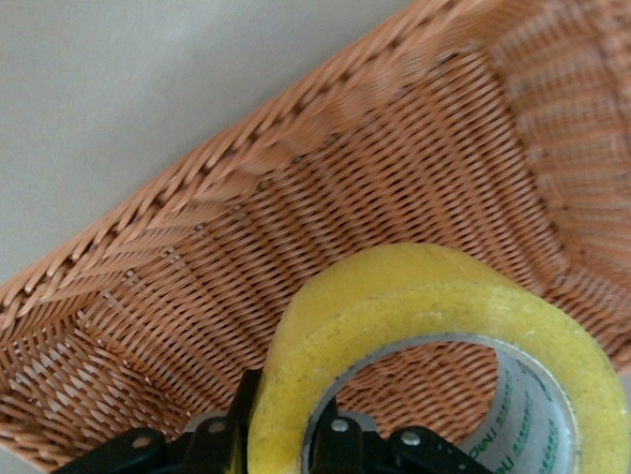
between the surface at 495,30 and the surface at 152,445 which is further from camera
The surface at 495,30
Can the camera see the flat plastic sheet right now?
No
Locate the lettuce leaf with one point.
I can't tell, because I don't see any lettuce leaf.
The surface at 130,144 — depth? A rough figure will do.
222 mm
